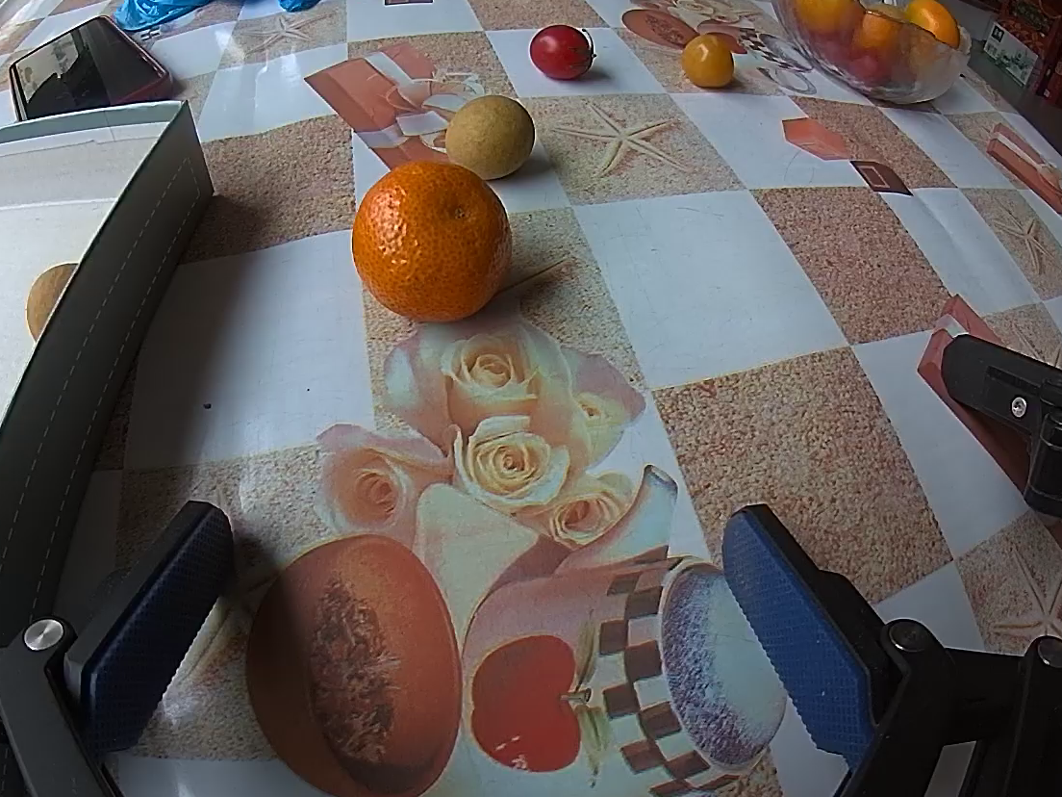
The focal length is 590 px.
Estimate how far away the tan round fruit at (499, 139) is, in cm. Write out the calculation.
True span ≈ 2.6 cm
Edges: (454, 113), (528, 156)
Span in the image = sqrt((528 - 454)^2 + (156 - 113)^2) = 86 px
Depth = focal length * true span / span in the image = 590 * 2.6 / 86 = 17.8 cm
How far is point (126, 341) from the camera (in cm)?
13.3
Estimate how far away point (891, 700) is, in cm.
5.1
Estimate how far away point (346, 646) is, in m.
0.100
